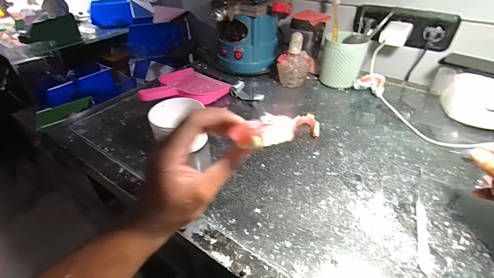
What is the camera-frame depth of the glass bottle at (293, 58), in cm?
59.8
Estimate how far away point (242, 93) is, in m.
0.562
